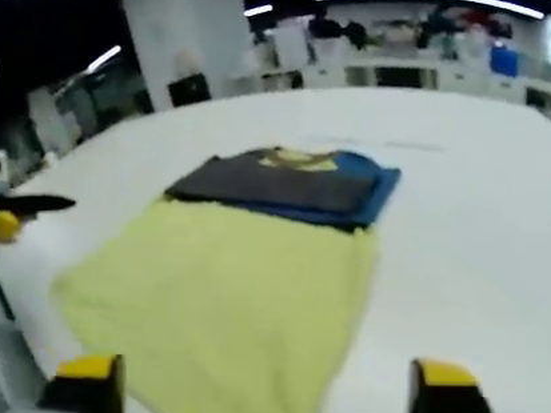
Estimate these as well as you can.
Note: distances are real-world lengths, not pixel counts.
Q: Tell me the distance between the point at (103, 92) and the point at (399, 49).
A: About 509 centimetres.
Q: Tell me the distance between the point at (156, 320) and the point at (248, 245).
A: About 12 centimetres.
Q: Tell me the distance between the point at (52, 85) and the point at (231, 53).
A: About 413 centimetres.
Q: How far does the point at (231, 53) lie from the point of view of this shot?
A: About 283 centimetres.
